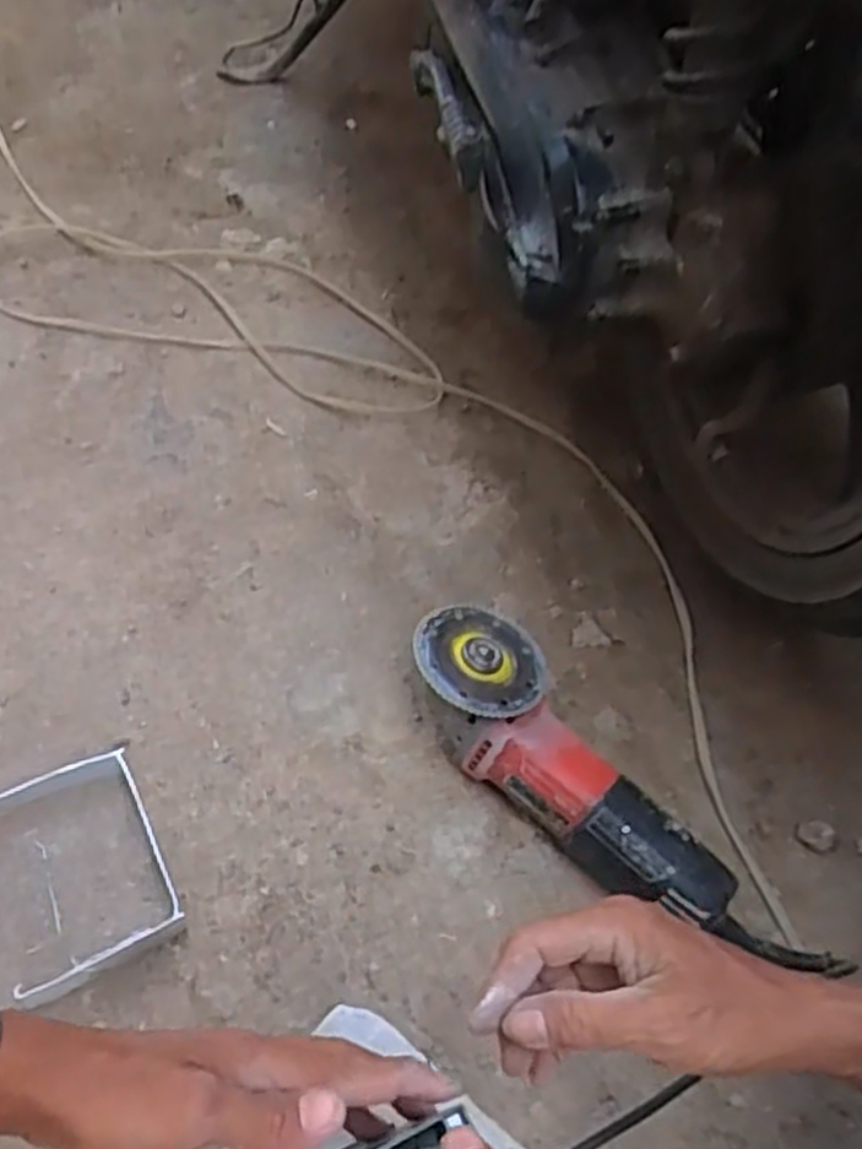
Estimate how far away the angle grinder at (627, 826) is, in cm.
62.4
